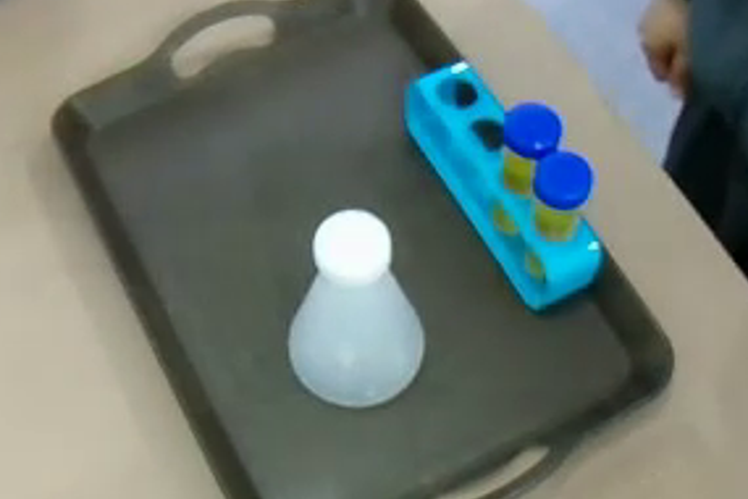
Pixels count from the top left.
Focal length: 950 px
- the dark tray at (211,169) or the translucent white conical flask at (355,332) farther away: the dark tray
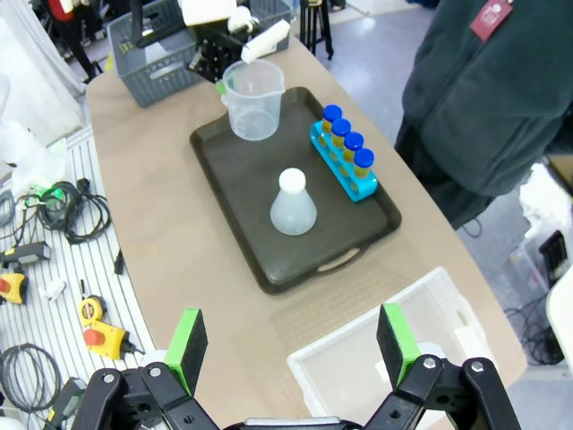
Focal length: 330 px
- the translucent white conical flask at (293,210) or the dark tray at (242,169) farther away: the dark tray
